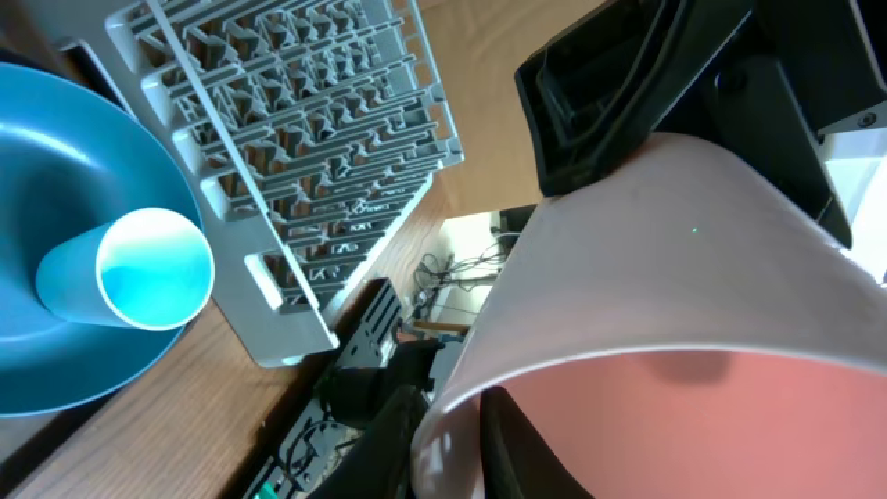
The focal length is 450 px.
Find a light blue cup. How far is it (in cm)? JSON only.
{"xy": [125, 277], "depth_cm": 31.7}
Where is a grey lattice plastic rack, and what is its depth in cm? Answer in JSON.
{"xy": [282, 89], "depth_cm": 50.1}
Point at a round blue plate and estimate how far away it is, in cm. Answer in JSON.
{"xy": [88, 168], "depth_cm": 31.9}
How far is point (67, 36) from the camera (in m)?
0.303
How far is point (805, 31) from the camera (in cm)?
12.7
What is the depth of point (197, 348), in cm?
39.0
